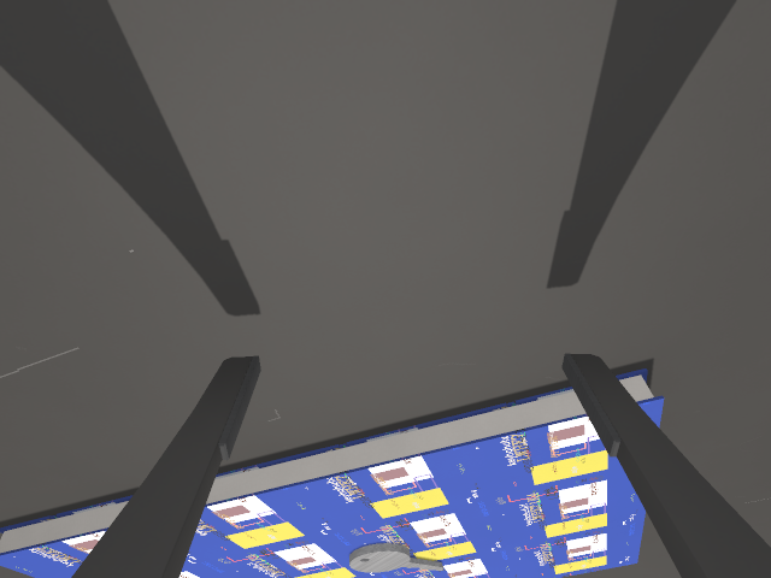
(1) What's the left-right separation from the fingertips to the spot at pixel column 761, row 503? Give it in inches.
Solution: Around 7.4 inches right.
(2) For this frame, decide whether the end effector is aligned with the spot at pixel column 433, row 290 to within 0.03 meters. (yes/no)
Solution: yes
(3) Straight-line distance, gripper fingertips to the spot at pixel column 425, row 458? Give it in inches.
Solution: It's 2.2 inches.
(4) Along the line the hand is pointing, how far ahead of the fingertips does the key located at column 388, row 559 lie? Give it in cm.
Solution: 3.7 centimeters forward.
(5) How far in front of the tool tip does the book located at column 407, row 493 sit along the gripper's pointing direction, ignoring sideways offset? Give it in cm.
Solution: Something like 2.5 centimeters.
